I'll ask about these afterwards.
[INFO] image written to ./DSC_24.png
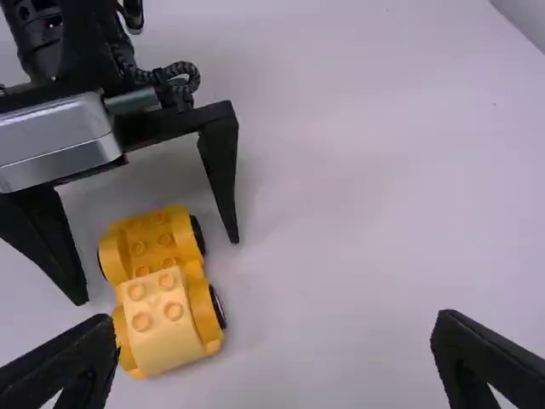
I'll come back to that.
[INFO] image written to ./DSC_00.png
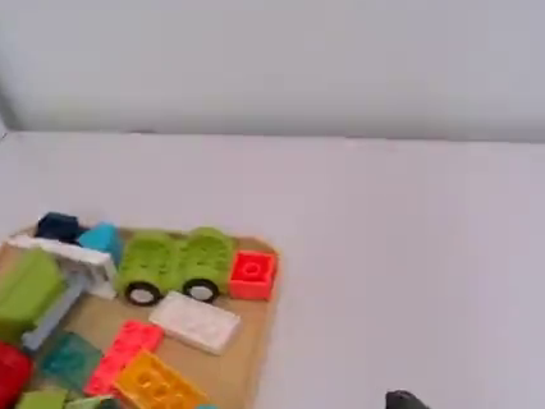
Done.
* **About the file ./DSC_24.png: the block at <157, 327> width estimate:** 2.0 in
